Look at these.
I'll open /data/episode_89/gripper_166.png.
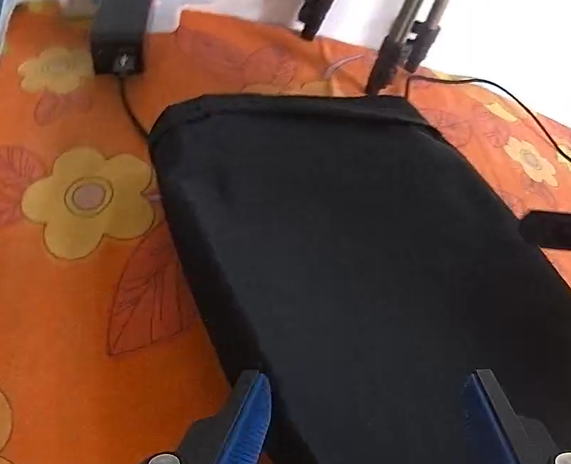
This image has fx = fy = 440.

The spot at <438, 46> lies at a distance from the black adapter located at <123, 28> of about 31 cm.
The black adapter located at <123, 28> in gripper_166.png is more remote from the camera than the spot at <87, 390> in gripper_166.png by 9 cm.
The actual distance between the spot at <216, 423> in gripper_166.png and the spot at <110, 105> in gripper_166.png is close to 23 cm.
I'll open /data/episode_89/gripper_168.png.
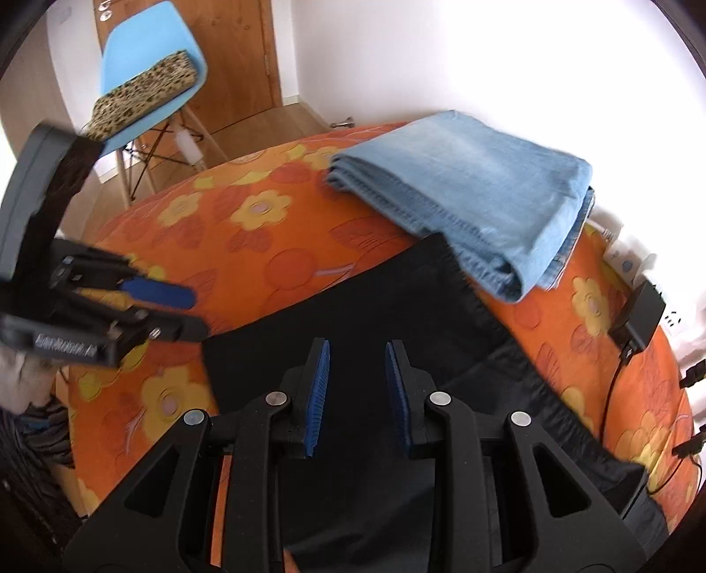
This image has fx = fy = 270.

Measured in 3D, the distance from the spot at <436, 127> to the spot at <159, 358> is 37 cm.
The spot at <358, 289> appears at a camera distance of 19 cm.
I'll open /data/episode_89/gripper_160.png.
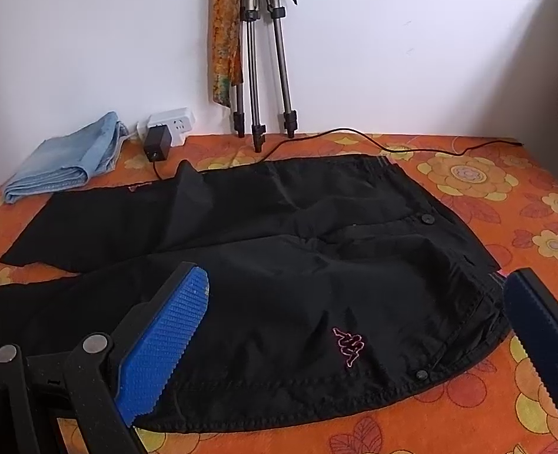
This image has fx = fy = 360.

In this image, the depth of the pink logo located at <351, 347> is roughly 29 cm.
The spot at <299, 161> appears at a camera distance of 58 cm.
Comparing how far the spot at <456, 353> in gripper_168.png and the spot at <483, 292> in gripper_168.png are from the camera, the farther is the spot at <483, 292> in gripper_168.png.
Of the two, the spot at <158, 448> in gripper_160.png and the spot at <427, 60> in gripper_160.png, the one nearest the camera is the spot at <158, 448> in gripper_160.png.
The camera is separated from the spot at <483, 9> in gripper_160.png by 50 cm.
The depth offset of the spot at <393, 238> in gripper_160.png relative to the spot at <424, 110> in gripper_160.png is -25 cm.
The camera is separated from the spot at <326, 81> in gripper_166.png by 34 cm.
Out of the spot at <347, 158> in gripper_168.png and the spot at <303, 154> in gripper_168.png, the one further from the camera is the spot at <303, 154> in gripper_168.png.
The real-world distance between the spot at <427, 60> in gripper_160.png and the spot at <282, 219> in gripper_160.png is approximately 43 cm.
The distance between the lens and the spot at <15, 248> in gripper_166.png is 18 cm.
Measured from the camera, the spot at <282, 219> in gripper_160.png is 42 cm away.
